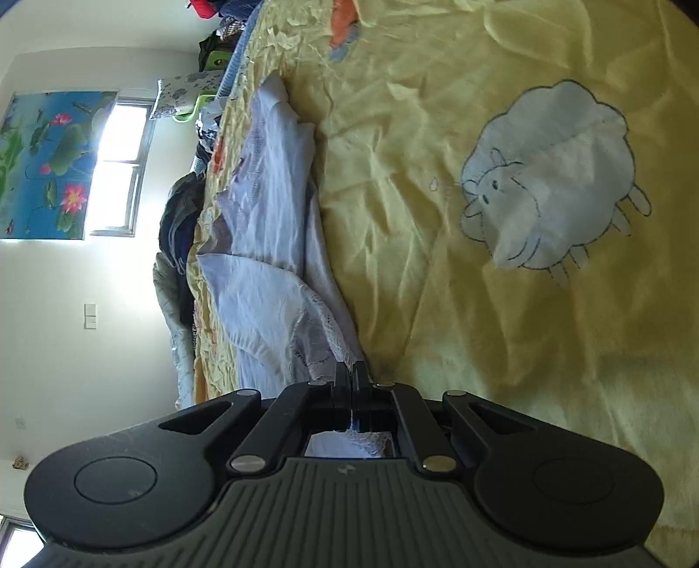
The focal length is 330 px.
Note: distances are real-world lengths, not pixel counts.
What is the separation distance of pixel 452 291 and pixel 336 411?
0.06m

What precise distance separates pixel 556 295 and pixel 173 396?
2482 millimetres

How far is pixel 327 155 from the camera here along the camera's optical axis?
206 millimetres

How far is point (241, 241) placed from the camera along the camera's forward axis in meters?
0.38

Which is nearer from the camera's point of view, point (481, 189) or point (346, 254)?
point (481, 189)

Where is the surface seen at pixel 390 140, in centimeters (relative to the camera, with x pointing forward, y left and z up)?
(15.0, -2.3, 7.7)

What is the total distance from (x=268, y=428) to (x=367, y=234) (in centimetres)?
11.9

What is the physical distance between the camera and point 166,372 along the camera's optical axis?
2041 millimetres

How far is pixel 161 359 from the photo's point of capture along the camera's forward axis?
79.82 inches

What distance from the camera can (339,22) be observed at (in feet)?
0.65

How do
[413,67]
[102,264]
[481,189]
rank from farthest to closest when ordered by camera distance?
[102,264]
[413,67]
[481,189]

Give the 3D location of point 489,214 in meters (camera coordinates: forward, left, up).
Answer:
(0.104, -0.050, 0.028)

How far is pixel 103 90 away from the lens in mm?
1650

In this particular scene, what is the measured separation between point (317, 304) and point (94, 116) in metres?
2.77

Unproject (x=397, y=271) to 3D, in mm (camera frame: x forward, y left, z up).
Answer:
(147, -24, 11)

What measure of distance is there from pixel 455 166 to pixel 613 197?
64 mm

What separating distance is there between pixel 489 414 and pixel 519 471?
0.03 m

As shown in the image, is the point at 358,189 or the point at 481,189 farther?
the point at 358,189

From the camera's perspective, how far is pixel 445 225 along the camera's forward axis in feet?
0.40

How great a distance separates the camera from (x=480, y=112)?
0.10 meters

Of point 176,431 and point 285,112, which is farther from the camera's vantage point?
point 285,112

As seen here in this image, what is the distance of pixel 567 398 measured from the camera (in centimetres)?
7.7

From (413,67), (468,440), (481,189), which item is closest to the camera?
(468,440)
